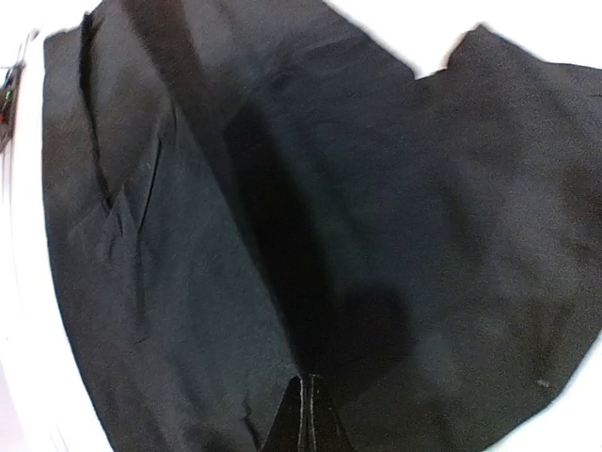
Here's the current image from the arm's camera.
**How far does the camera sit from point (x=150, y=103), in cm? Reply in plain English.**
The camera is separated from point (x=150, y=103) by 25 centimetres.

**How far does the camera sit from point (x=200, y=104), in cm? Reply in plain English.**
The camera is separated from point (x=200, y=104) by 23 centimetres.

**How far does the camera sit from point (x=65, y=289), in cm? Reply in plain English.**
The camera is separated from point (x=65, y=289) by 23 centimetres.

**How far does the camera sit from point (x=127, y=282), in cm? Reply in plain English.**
The camera is separated from point (x=127, y=282) by 22 centimetres.

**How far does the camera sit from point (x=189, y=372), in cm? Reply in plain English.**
The camera is separated from point (x=189, y=372) by 19 centimetres.

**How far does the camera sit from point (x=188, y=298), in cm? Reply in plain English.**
The camera is separated from point (x=188, y=298) by 21 centimetres.

